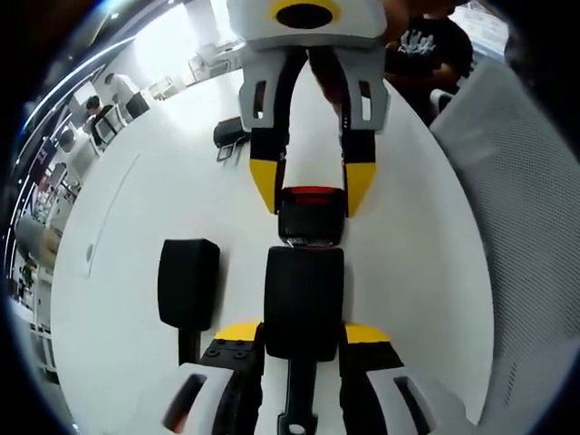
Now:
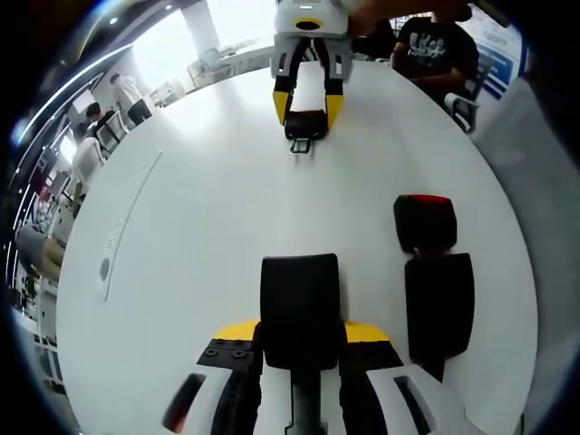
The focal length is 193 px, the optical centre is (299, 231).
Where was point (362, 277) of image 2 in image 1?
[236, 262]
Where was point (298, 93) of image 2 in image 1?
hidden
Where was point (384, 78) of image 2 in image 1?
hidden
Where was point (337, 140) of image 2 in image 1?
hidden
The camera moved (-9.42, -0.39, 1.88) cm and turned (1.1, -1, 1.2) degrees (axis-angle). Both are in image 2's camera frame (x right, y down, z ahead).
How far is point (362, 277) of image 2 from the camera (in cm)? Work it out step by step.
Same point in image 1: (236, 262)
Lens distortion: small
Corrected for the turn = (236, 262) rotated by (-1.1, 1, -1.2) degrees = (240, 267)
Disparity in x = 240 - 362 = -122 px
Pixels from centre = 240 - 299 = -59 px
Depth = (focal length × move right - pixels from centre × move ahead) / disparity = (193 × (-9.42) - (-59) × 1.88) / (-122) = (-1818.06 - (-110.92)) / (-122) = -1707.14 / (-122) = 14.0 cm
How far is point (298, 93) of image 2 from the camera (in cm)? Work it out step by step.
Same point in image 1: hidden, so can't triangulate
Depth by eye ≈ 28.0 cm
